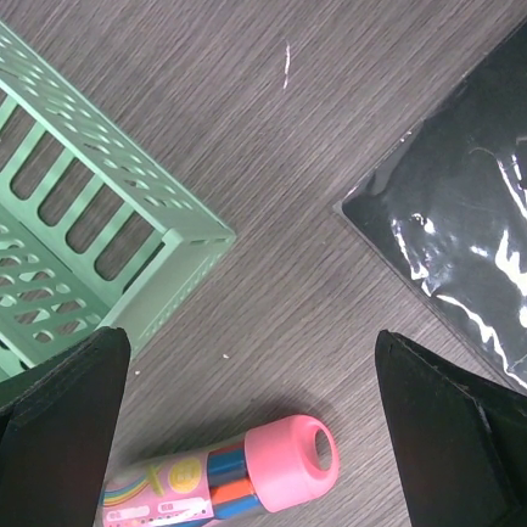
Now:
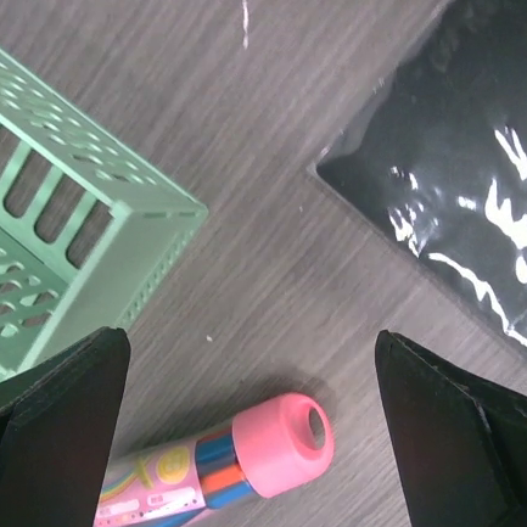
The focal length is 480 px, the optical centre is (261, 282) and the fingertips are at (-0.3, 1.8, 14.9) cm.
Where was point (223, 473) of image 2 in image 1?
[233, 486]
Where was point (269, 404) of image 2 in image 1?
[281, 424]
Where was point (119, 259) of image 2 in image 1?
[161, 280]
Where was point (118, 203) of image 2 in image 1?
[170, 231]
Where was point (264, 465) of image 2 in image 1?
[273, 481]
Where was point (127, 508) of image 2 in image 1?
[137, 513]
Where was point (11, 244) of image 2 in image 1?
[42, 251]
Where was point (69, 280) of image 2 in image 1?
[101, 291]
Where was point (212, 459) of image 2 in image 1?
[223, 472]
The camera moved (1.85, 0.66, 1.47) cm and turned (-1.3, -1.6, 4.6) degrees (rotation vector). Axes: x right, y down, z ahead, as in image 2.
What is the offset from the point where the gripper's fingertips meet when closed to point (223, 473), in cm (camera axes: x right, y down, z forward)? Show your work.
Same point in image 1: (233, 486)
Lens distortion: small
With the camera's turn undone = (233, 486) rotated by (1.3, 1.6, -4.6) degrees = (262, 474)
Shift in x = 262 - 223 = 39 px
Pixels from centre = 262 - 261 = 1 px
Depth = (focal length * move right - pixels from centre * move ahead) / shift = (480 * 1.85 - 1 * 1.47) / 39 = (888 - 1.47) / 39 = 886.53 / 39 = 22.7 cm
Right of the camera = (x - centre x) * depth / focal length = (223 - 261) * 22.7 / 480 = -1.8 cm
Down from the camera = (y - centre y) * depth / focal length = (473 - 282) * 22.7 / 480 = 9.0 cm
Offset = (right, down, depth) - fingertips = (-1.8, 9.0, 22.7) - (-0.3, 1.8, 14.9) = (-1.5, 7.2, 7.8) cm
Would closing now pinch that exact spot? no
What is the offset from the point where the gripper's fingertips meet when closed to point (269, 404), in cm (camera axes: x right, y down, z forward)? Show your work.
Same point in image 1: (281, 424)
Lens distortion: small
With the camera's turn undone = (281, 424) rotated by (1.3, 1.6, -4.6) degrees = (305, 410)
Shift in x = 305 - 269 = 36 px
Pixels from centre = 305 - 261 = 44 px
Depth = (focal length * move right - pixels from centre * move ahead) / shift = (480 * 1.85 - 44 * 1.47) / 36 = (888 - 64.68) / 36 = 823.32 / 36 = 22.9 cm
Right of the camera = (x - centre x) * depth / focal length = (269 - 261) * 22.9 / 480 = 0.4 cm
Down from the camera = (y - centre y) * depth / focal length = (404 - 282) * 22.9 / 480 = 5.8 cm
Offset = (right, down, depth) - fingertips = (0.4, 5.8, 22.9) - (-0.3, 1.8, 14.9) = (0.7, 4.0, 8.0) cm
Would closing now pinch that exact spot? no
